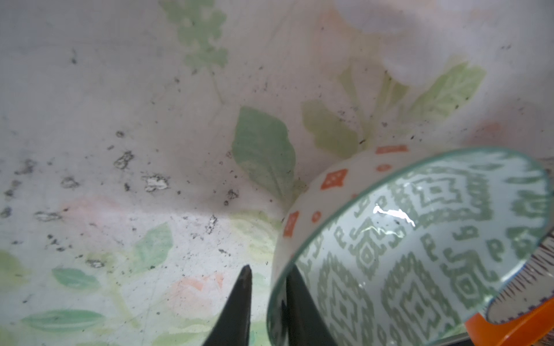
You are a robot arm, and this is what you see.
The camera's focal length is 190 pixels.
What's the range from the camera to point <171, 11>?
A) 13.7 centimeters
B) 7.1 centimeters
B
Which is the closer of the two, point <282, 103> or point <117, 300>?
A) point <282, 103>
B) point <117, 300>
A
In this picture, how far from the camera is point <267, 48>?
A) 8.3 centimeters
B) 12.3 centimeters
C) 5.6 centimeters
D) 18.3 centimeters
A
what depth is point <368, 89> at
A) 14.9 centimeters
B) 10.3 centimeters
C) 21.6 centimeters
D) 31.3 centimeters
B
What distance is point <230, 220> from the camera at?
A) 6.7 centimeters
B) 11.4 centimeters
B
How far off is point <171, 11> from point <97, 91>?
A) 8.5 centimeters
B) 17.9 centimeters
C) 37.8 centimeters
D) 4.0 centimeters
D
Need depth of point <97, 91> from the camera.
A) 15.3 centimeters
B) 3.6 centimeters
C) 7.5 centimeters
C
